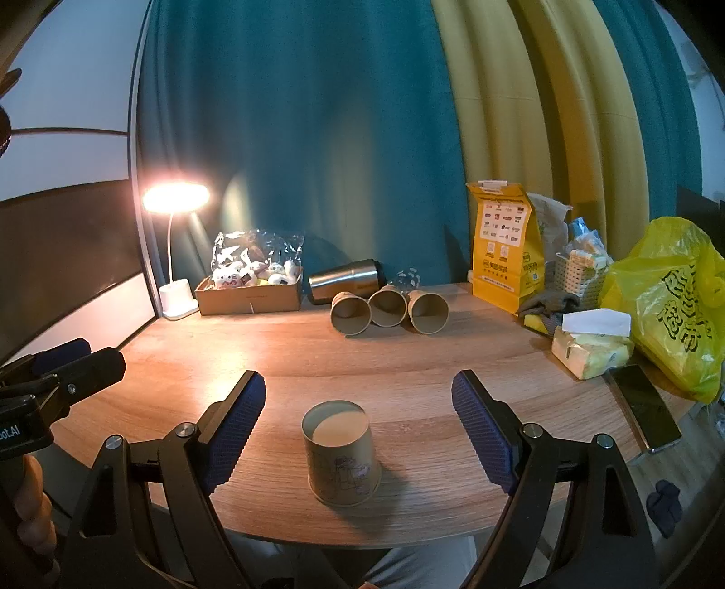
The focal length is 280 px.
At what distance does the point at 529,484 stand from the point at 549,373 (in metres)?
0.370

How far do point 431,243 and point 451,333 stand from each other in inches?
11.16

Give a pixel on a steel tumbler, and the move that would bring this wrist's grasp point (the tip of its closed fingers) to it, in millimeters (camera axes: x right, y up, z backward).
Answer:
[347,279], offset (-31, 74, -496)

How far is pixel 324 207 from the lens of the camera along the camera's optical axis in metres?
0.665

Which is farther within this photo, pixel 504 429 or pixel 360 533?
pixel 360 533

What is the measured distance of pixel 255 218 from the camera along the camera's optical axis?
0.649 metres

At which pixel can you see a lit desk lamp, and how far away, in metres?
[176, 200], 0.514 metres

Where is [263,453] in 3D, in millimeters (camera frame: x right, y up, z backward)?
(-107, -173, -260)

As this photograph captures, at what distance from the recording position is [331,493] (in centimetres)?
19.7

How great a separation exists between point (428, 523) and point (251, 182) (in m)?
0.718

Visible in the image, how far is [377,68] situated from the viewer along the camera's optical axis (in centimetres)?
50.2

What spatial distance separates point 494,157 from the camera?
1.924ft

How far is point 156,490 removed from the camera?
0.185m

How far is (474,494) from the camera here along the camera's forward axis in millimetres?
196

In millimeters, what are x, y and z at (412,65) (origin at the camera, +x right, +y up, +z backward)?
(125, 560, -502)

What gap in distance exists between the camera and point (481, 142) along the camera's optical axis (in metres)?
0.584

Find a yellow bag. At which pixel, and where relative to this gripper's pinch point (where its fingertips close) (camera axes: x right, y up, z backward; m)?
[505, 247], offset (0.284, 0.132, -0.367)

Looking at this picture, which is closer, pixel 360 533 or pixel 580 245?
pixel 360 533

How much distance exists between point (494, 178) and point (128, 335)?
983 millimetres

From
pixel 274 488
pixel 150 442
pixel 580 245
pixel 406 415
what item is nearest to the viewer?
pixel 150 442
